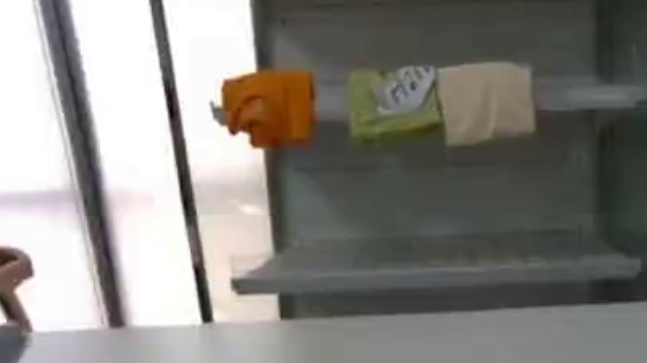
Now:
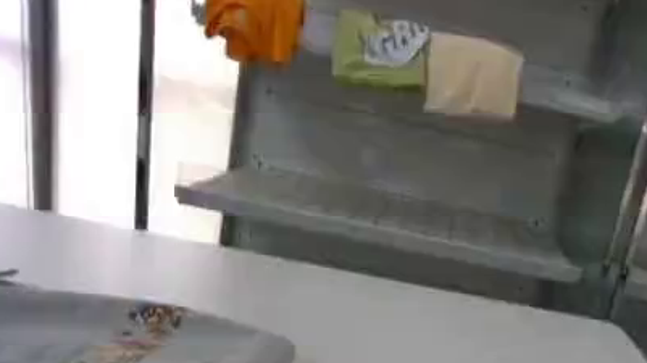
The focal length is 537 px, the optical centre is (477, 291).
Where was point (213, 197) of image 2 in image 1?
[266, 281]
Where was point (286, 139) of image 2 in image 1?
[322, 210]
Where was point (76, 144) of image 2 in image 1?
[136, 265]
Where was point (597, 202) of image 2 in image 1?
[638, 191]
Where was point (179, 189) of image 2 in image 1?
[235, 281]
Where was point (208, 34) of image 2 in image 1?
[232, 132]
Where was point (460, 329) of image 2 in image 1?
[546, 344]
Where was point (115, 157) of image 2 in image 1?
[172, 268]
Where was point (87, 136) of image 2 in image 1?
[144, 255]
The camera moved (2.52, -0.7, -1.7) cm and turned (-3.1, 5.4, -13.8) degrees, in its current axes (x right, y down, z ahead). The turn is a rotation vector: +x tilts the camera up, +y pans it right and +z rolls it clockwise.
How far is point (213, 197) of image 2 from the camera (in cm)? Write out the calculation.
Same point in image 1: (266, 281)
Lens distortion: small
Without the rotation = (266, 281) rotated by (3.1, -5.4, 13.8) degrees = (217, 192)
Parallax in y = 192 - 197 = -5 px, too small to triangulate
Depth by eye ≈ 113.9 cm
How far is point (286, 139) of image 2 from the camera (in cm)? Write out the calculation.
Same point in image 1: (322, 210)
Lens distortion: small
Without the rotation = (322, 210) rotated by (3.1, -5.4, 13.8) degrees = (293, 135)
Parallax in x = 293 - 286 = 7 px, too small to triangulate
Depth by eye ≈ 147.0 cm
